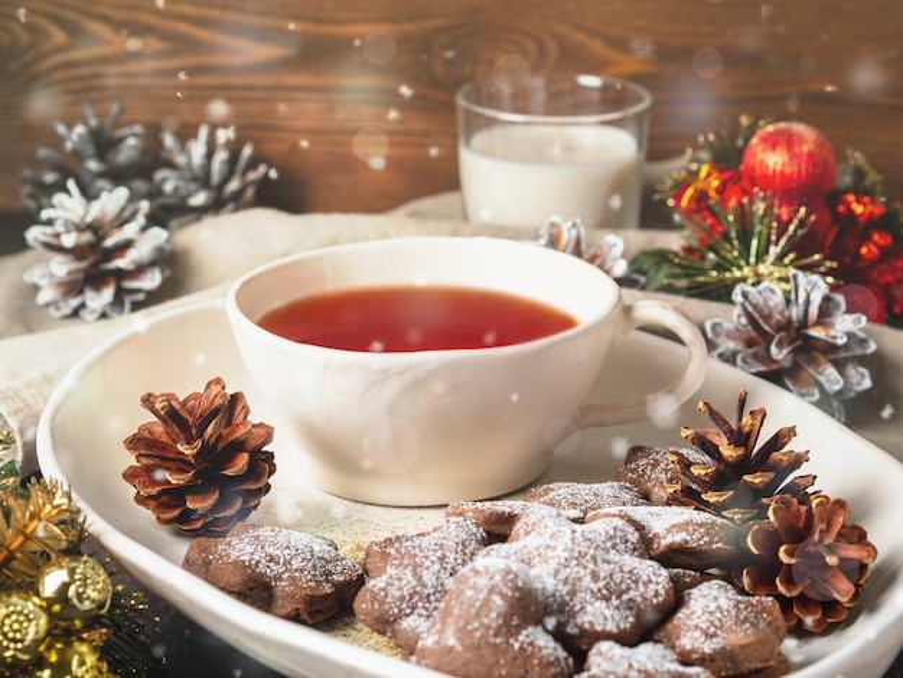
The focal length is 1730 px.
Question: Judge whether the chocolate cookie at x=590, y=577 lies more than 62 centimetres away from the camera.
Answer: no

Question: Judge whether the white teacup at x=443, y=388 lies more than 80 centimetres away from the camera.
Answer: no

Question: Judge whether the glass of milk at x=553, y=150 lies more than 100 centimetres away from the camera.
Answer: no

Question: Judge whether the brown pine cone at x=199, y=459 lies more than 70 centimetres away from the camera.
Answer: no

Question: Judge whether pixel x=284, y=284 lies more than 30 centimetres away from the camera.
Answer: yes

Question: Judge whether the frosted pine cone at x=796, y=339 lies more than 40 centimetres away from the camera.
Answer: yes

